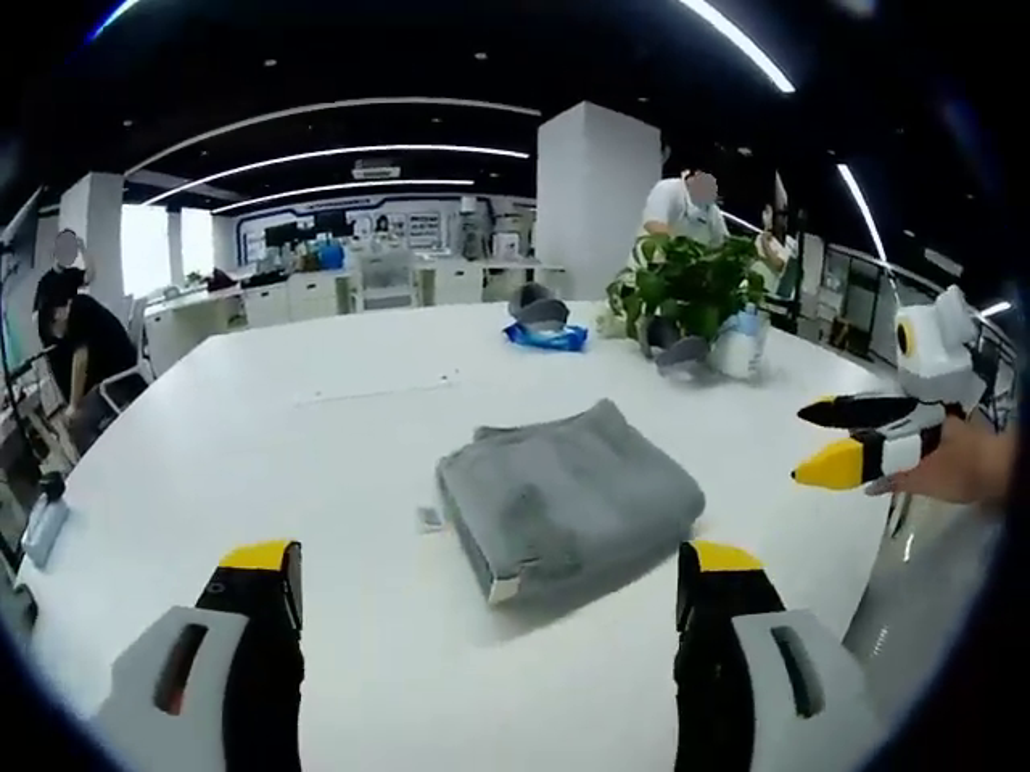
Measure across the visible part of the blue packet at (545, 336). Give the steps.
Real size ≈ 16.7 cm
Edge pixels: (507, 336), (586, 338)
Size in the image = √((586 - 507)² + (338 - 336)²) = 79 px
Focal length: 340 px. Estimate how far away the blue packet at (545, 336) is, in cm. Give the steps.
Depth = focal length × real size / size in the image = 340 × 16.7 / 79 = 71.9 cm
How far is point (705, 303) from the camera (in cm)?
56.0
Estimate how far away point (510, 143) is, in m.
4.18
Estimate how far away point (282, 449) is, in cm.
33.7
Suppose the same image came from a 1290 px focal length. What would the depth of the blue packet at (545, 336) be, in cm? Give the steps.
Depth = focal length × real size / size in the image = 1290 × 16.7 / 79 = 272.7 cm
